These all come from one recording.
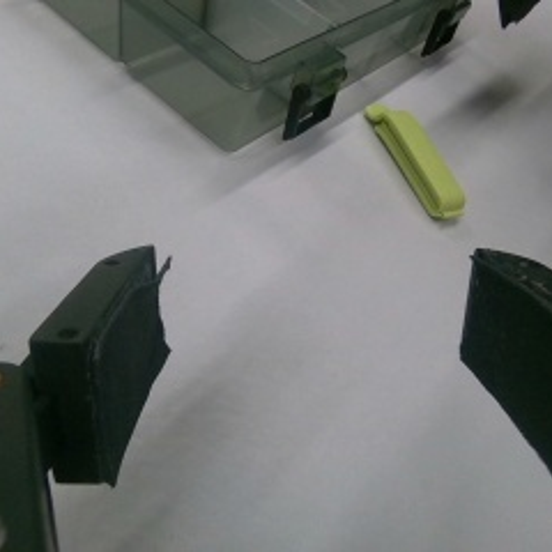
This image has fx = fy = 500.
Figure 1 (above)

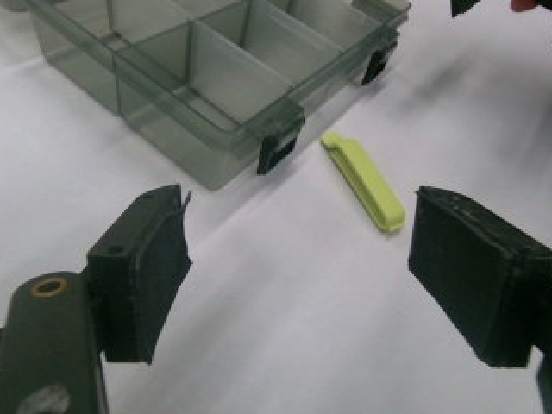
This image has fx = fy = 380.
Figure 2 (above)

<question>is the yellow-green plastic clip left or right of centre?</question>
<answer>right</answer>
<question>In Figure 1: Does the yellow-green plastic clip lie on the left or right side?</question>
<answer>right</answer>
